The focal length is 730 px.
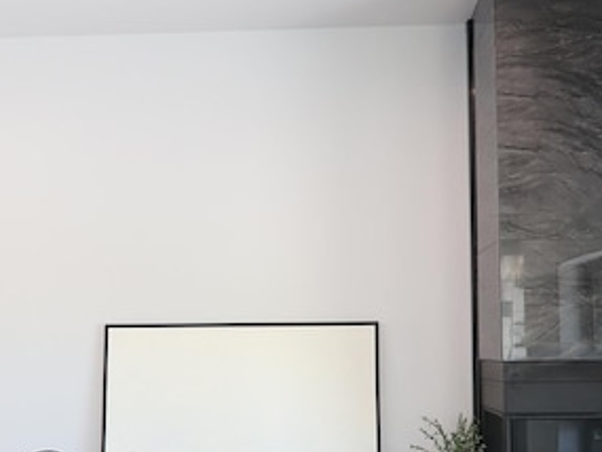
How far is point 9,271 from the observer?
411cm

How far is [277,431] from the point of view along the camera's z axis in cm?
380

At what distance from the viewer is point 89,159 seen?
4.19 meters

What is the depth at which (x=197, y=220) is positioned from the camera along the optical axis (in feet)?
13.4

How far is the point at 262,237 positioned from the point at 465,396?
4.56ft

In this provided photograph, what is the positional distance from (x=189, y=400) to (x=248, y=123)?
155 cm

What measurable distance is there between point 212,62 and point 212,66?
0.03m

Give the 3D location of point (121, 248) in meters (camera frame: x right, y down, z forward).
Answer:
(-0.99, 0.13, 4.09)

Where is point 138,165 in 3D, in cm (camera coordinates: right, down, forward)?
(-90, -33, 416)

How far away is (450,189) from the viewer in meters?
4.01

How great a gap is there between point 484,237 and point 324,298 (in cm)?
92

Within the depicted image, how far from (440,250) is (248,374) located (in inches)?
48.6

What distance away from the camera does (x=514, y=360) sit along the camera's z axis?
10.5 ft

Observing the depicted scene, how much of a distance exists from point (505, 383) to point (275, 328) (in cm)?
129

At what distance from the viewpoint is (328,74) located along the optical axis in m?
4.16

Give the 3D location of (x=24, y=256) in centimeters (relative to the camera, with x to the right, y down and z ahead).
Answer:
(-154, 18, 412)

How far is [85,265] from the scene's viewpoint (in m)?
4.09

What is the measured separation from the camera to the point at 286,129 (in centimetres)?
413
